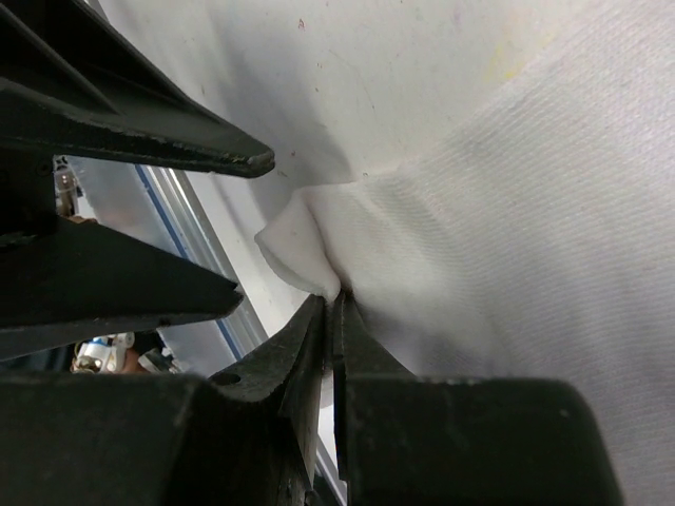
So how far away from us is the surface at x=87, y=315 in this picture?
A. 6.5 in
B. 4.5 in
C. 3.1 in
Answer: B
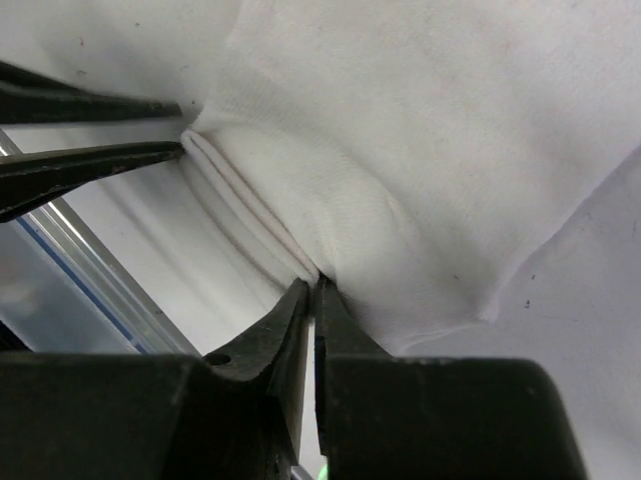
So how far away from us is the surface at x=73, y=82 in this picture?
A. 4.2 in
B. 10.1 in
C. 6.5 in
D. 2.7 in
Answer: C
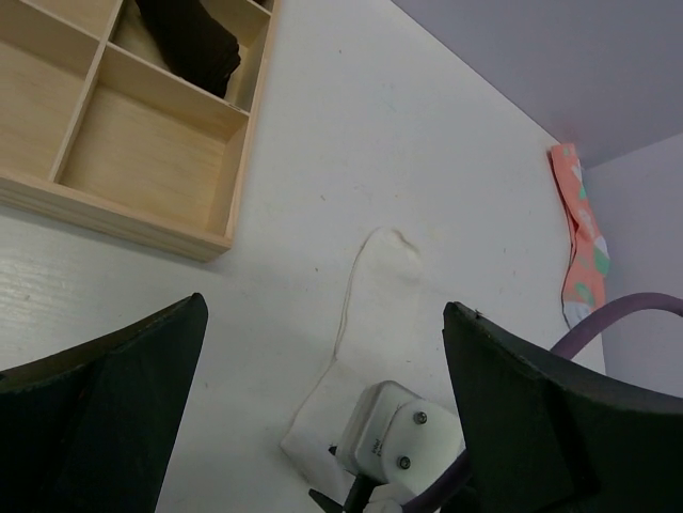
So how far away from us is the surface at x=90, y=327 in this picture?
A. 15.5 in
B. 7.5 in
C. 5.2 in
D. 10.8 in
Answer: D
